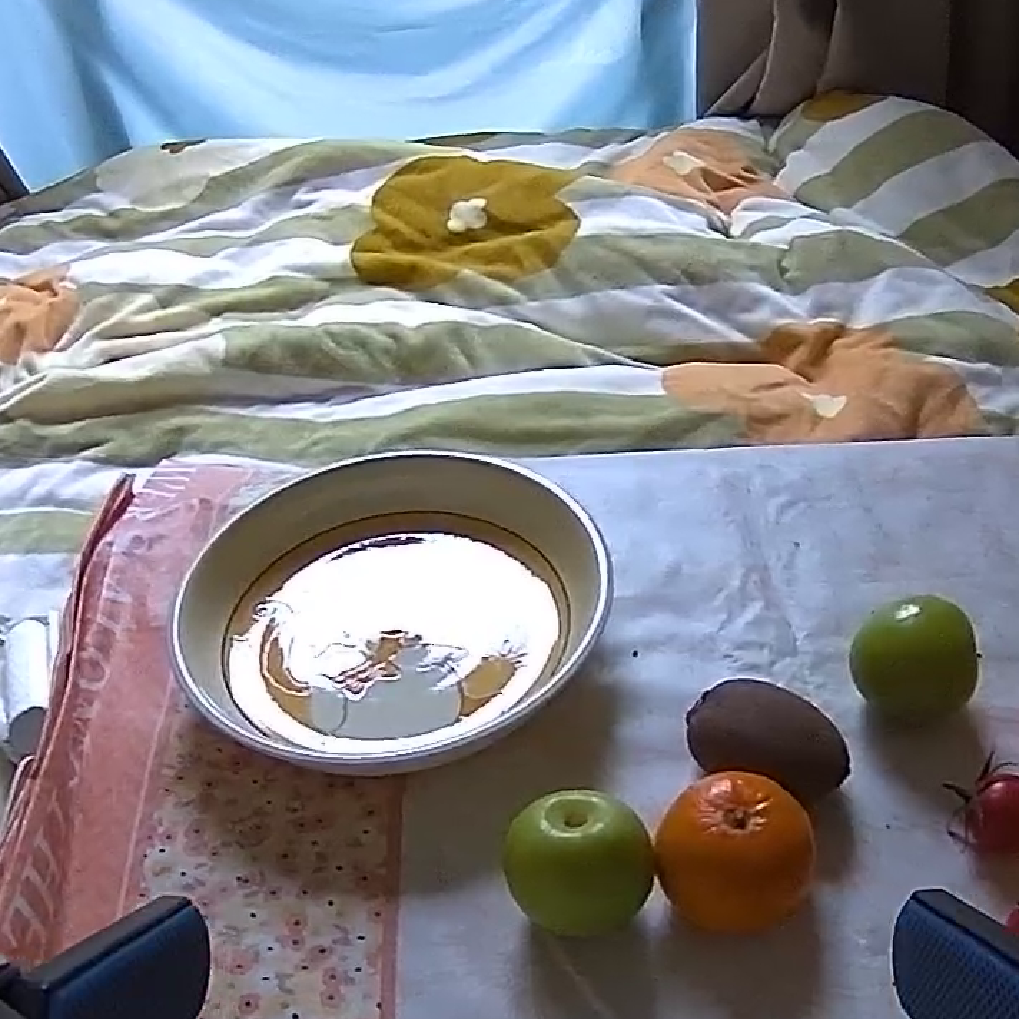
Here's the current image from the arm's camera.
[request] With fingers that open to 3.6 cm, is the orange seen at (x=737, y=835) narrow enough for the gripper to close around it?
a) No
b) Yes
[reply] a)
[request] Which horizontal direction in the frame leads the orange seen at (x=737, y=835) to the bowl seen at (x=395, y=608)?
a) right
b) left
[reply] b)
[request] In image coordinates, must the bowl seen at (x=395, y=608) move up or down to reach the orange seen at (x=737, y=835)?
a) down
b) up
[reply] a)
